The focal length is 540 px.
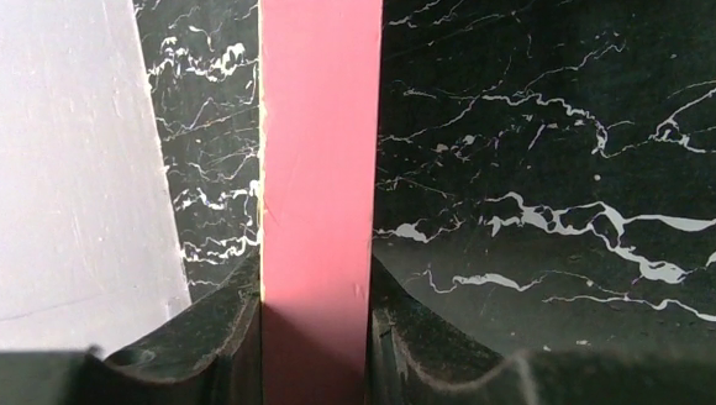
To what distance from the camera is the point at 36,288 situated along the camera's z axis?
1.753ft

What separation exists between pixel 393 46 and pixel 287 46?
0.298 meters

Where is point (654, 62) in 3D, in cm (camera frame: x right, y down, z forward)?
(14.7, -7.0, 27.1)

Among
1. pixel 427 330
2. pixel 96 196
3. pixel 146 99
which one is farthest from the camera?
pixel 146 99

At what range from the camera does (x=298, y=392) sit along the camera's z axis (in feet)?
0.355

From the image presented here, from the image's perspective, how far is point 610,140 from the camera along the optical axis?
0.955 feet

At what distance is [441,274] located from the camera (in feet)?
1.253

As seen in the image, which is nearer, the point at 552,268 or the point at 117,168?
the point at 552,268

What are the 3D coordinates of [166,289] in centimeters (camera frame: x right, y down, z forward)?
(-23.2, 10.5, 63.2)

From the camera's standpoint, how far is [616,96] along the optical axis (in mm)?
285

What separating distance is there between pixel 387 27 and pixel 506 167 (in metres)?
0.131

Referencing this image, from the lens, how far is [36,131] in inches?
21.54

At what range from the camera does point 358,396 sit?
0.110 meters

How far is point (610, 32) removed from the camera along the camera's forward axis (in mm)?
282

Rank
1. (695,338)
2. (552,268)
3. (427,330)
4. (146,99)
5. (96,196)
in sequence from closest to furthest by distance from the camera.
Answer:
(427,330), (695,338), (552,268), (96,196), (146,99)

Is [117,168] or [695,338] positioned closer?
[695,338]

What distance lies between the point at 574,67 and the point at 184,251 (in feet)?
1.603

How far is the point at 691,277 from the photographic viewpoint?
27.7 centimetres

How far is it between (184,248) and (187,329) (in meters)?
0.576

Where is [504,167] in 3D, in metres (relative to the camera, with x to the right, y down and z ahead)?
(0.090, -0.022, 0.335)

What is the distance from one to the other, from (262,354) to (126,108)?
0.591 metres

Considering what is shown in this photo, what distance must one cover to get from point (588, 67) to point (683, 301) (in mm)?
131

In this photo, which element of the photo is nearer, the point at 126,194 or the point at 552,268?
the point at 552,268
